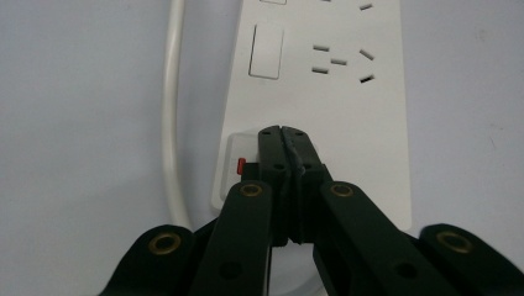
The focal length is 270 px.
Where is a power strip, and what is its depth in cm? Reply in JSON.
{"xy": [346, 111], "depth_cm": 12.3}
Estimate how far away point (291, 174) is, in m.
0.082
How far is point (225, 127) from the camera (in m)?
0.116
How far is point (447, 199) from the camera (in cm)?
14.2
